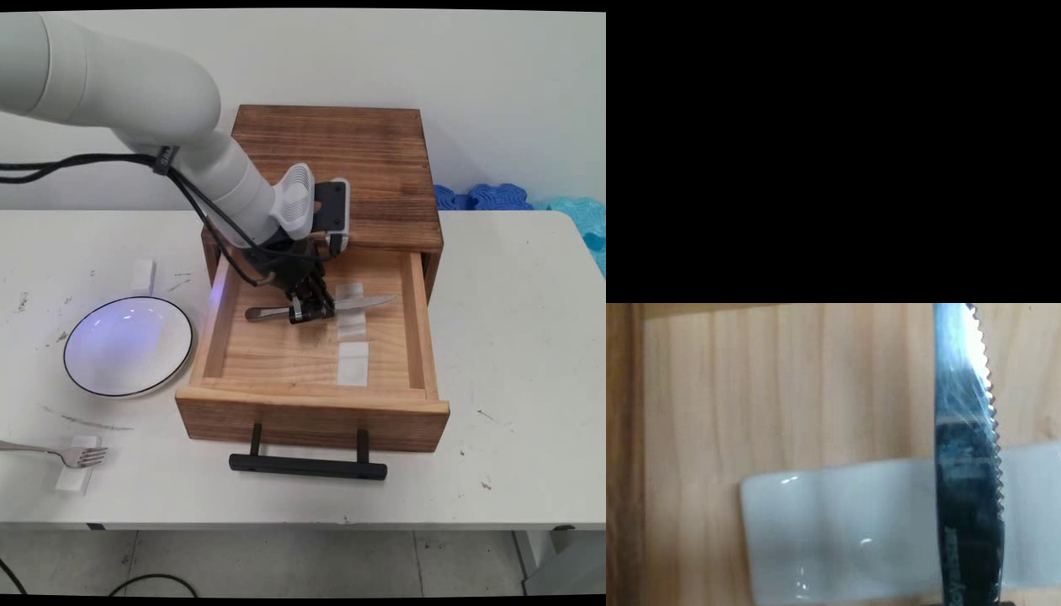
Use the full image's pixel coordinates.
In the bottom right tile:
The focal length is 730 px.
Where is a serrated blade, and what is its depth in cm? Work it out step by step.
Position in the image: (963, 454)
Endpoints: (935, 444), (995, 442)
Size in pixels = sqrt((995 - 935)**2 + (444 - 442)**2) = 60 px
Real size ~ 1.4 cm
Distance from the camera = focal length * real size / size in pixels = 730 * 1.4 / 60 = 17.0 cm
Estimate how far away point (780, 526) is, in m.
0.23
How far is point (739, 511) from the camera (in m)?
0.25
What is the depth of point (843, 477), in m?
0.22
